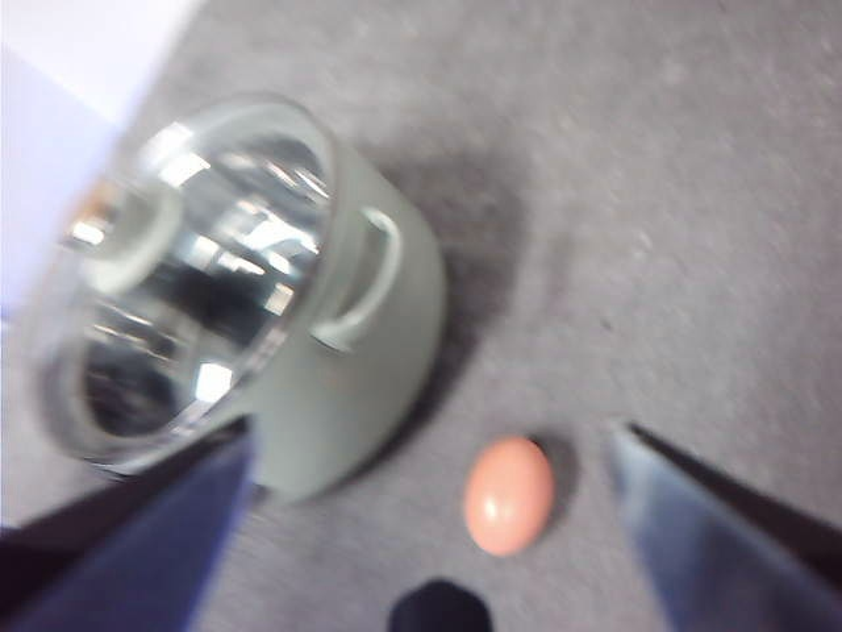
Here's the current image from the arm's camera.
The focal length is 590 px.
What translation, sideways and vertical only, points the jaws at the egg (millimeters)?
39 millimetres right and 116 millimetres down.
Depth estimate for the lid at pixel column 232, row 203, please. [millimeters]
Depth: 424 millimetres.
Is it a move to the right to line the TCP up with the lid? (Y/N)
N.
